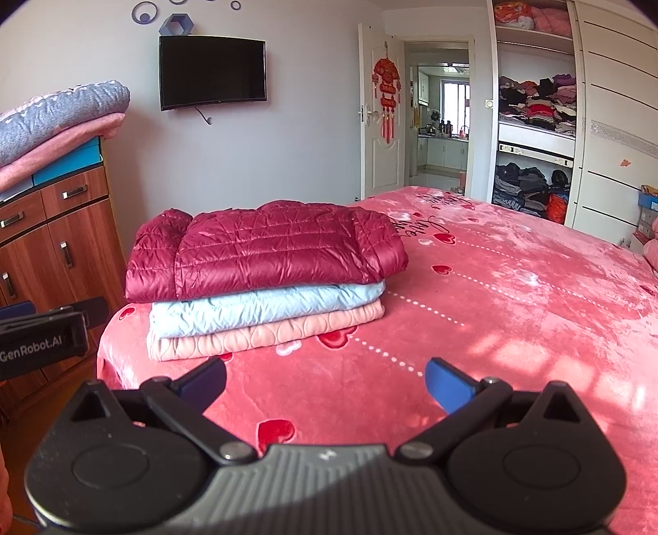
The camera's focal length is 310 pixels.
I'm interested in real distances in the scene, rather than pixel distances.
Euclidean distance the spot at pixel [390, 91] to the spot at pixel [476, 169]:
1.10 meters
the peach garment at pixel [263, 333] z distance from camera:
0.46 meters
can see the blue garment:
yes
